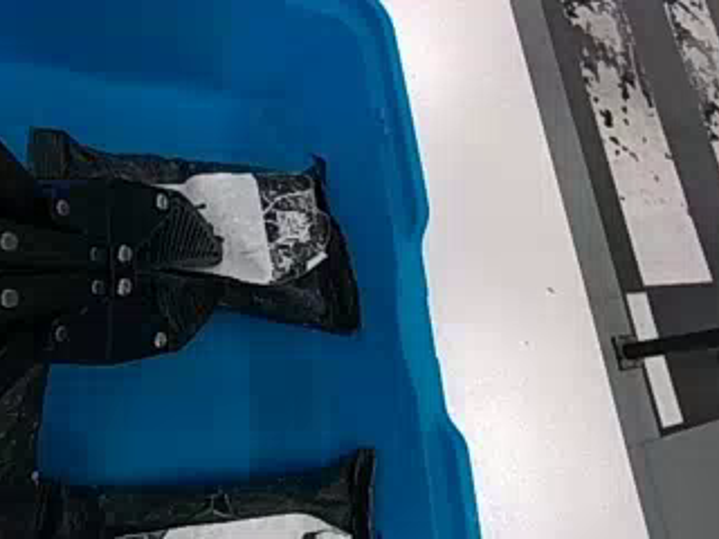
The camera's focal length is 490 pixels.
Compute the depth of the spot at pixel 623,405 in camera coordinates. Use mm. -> roughly 1358 millimetres
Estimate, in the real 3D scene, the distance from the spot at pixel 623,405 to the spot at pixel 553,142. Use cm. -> roughly 83.5 centimetres
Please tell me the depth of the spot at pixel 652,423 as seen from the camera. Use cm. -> roughly 138.9 centimetres
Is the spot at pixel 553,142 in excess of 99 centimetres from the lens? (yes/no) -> yes
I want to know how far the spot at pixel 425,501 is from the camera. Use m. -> roughly 0.175 metres
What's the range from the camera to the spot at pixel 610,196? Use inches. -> roughly 63.2 inches
